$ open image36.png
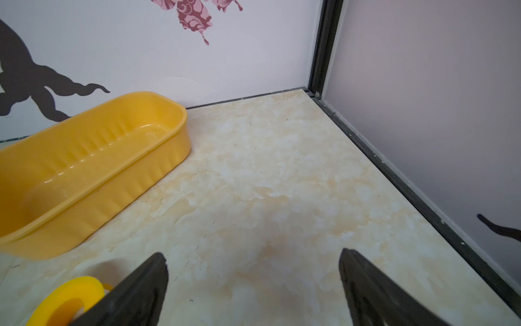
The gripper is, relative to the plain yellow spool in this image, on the right.
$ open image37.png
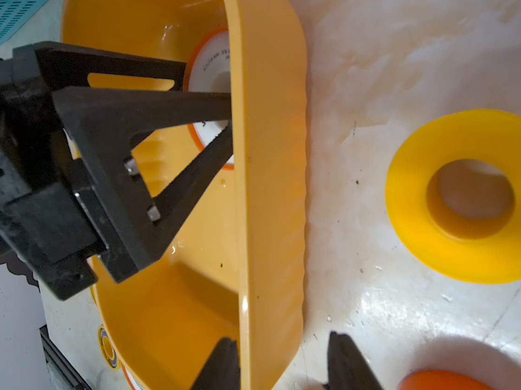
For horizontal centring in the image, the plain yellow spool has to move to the left.
